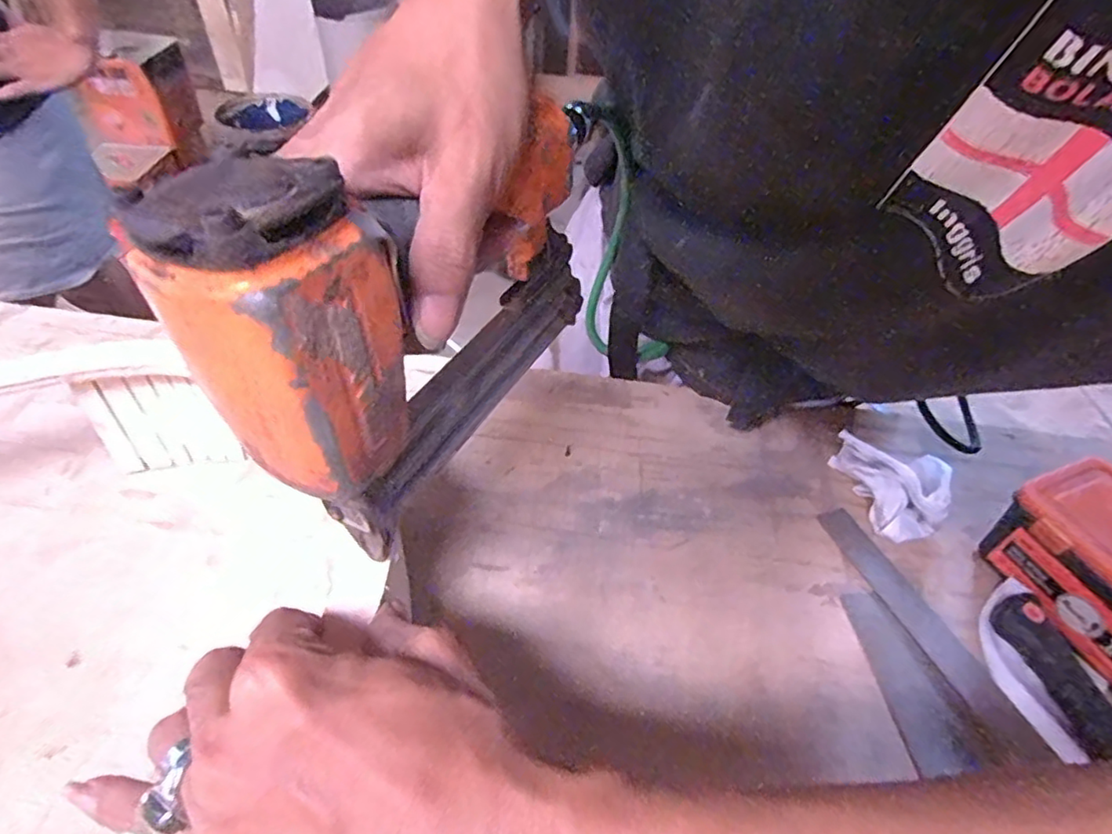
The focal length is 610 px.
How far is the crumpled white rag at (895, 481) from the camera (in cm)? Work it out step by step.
Edges: (827, 464), (951, 500)
True size ≈ 9.3 cm
Size in pixels = √((951 - 827)² + (500 - 464)²) = 129 px
Depth = focal length × true size / size in pixels = 610 × 9.3 / 129 = 44.0 cm
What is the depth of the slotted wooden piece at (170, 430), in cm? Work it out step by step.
Edges: (71, 382), (247, 457)
True size ≈ 12.6 cm
Size in pixels = √((247 - 71)² + (457 - 382)²) = 191 px
Depth = focal length × true size / size in pixels = 610 × 12.6 / 191 = 40.2 cm
